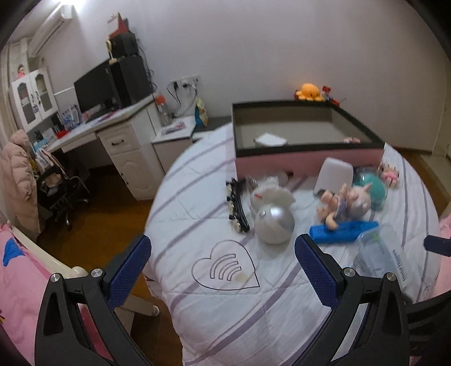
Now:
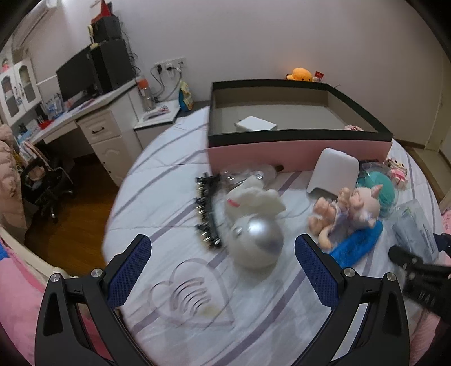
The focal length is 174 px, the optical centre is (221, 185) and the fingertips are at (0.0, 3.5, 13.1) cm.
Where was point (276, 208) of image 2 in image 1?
[290, 201]
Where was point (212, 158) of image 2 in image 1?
[238, 167]
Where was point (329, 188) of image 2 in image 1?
[331, 189]
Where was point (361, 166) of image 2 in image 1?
[356, 170]
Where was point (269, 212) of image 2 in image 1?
[285, 204]
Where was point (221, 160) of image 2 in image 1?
[245, 169]
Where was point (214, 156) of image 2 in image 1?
[239, 166]
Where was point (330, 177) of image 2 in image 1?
[331, 180]
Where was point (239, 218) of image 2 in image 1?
[263, 206]
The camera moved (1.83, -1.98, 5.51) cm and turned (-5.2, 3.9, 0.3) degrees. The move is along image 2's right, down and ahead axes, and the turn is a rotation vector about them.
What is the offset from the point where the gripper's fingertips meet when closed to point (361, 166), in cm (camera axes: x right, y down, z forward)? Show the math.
Same point in image 1: (356, 170)
Lens distortion: too large to triangulate
Estimated depth ~ 18.1 cm
Right of the camera ~ 19.4 cm
Down from the camera ~ -2.7 cm
From the fingertips = (right, down, depth) - fingertips = (19.4, -2.7, 18.1) - (0.0, 3.5, 13.1) = (19.4, -6.2, 5.0) cm
Between the fingers? no
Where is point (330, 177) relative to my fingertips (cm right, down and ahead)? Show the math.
Same point in image 1: (331, 180)
Lens distortion: too large to triangulate
Estimated depth ~ 15.3 cm
Right of the camera ~ 11.2 cm
Down from the camera ~ -0.8 cm
From the fingertips = (right, down, depth) - fingertips = (11.2, -0.8, 15.3) - (0.0, 3.5, 13.1) = (11.2, -4.3, 2.2) cm
Between the fingers? no
